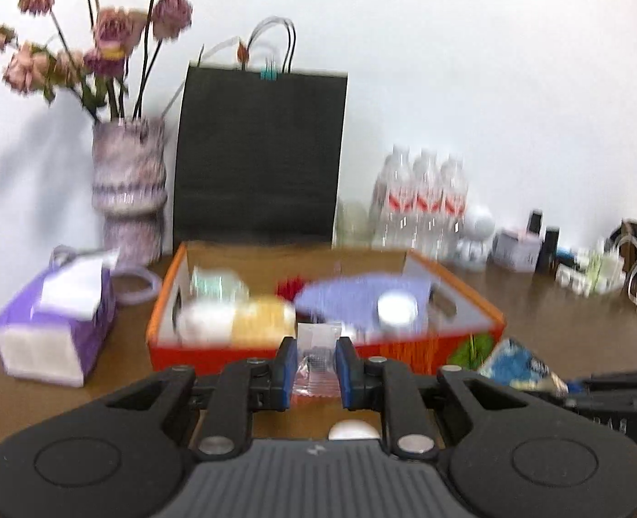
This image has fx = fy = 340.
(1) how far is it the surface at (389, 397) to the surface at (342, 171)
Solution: 59.4 cm
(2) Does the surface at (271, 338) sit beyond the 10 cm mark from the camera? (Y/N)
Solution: Y
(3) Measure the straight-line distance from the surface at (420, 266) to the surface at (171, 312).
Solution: 33.6 cm
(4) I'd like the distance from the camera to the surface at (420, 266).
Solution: 47.3 cm
